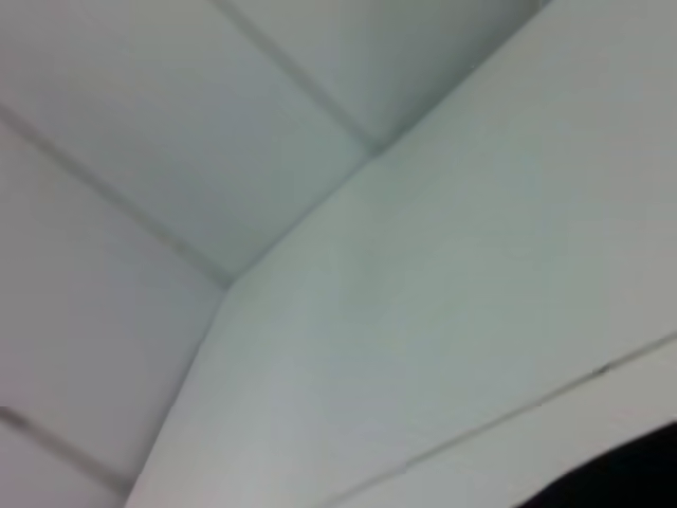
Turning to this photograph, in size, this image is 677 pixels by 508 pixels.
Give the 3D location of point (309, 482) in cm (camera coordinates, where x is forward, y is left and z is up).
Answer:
(53.0, 2.9, -18.6)

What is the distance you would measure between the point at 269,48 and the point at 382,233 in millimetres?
320

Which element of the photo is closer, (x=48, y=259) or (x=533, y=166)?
(x=533, y=166)

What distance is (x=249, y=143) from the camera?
3.204 ft

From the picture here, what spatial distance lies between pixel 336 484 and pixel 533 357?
0.190 metres

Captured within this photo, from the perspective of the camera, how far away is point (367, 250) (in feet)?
2.481

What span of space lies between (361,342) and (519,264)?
0.629 ft

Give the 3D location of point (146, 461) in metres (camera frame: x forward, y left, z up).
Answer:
(0.925, 0.283, -0.295)

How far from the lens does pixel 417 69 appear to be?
2.839 feet

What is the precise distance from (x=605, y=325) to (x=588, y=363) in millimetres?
26

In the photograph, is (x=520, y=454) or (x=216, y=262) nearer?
(x=520, y=454)

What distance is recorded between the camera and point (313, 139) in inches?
37.63

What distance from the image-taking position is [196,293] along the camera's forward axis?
1.114 meters

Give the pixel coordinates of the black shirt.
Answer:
[624, 477]

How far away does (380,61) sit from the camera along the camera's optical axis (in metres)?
0.865

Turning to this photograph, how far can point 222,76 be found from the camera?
0.912m

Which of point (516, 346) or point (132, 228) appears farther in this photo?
point (132, 228)

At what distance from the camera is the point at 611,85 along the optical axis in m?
0.540
